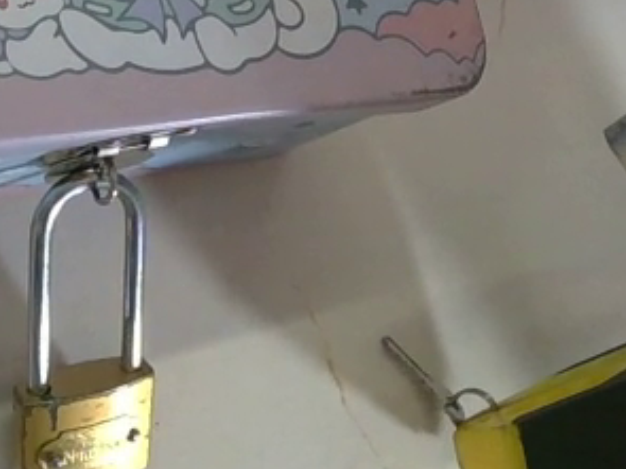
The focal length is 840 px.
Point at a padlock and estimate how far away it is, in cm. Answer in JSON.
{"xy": [83, 414], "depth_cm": 17.6}
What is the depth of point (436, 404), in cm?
25.8
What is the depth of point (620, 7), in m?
0.377
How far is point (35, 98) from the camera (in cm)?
12.9
